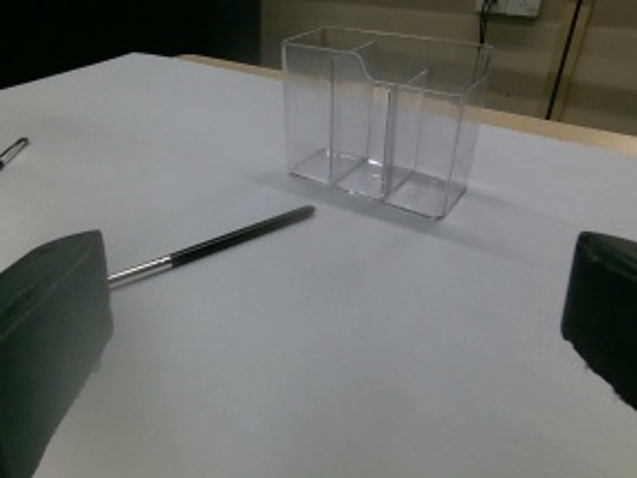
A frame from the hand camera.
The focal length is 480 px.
The camera's distance to the organizer comes out to 295 mm.
In reality, the organizer is 132 mm wide.
